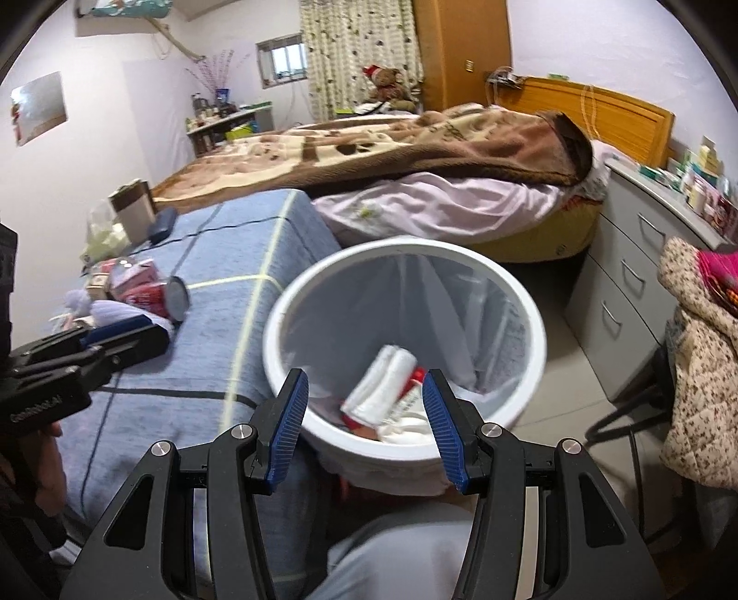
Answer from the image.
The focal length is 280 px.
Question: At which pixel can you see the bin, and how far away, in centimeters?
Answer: 531,393, 16.6 centimetres

